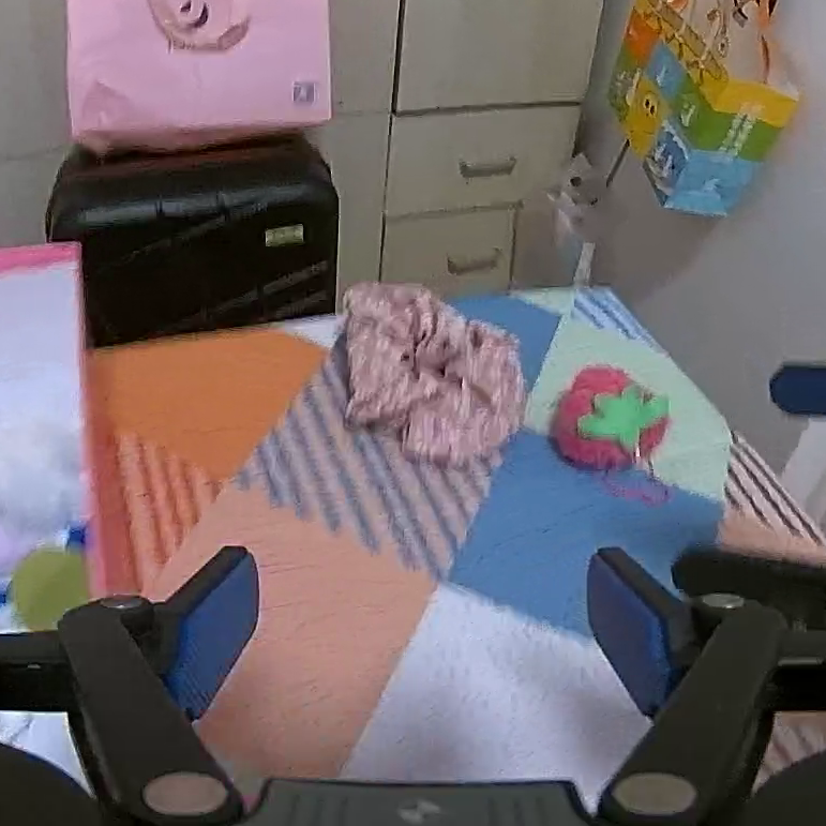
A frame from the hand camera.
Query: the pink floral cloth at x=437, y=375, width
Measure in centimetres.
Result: 9.5 cm, roughly.
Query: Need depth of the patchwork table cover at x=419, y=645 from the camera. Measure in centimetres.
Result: It's 33.6 cm away.
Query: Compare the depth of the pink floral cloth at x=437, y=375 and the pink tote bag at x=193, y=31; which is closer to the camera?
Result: It's the pink floral cloth.
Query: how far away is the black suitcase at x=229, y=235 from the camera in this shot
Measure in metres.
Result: Maybe 0.922 m.
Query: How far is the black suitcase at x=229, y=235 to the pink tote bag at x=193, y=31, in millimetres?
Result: 251 mm or so.
